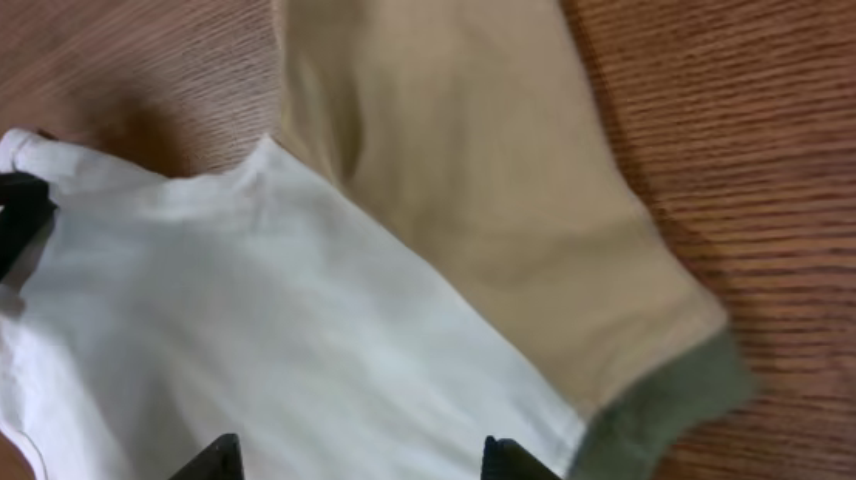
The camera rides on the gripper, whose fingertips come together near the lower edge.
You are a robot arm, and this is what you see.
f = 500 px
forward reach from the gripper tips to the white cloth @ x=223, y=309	10.2 centimetres
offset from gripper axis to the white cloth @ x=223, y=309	6.0 centimetres to the left, then 2.3 centimetres down
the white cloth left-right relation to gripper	Left
